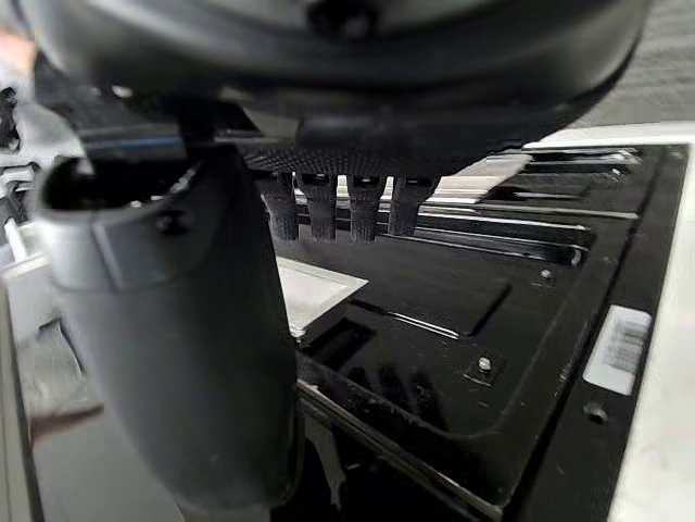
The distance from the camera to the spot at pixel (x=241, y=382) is 6.0 centimetres.
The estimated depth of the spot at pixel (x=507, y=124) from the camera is 5.3 centimetres.
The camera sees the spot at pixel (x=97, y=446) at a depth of 14.7 centimetres.
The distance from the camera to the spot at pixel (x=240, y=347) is 5.8 centimetres.
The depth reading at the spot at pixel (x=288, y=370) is 7.4 centimetres.
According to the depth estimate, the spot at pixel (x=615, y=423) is 10.1 centimetres from the camera.
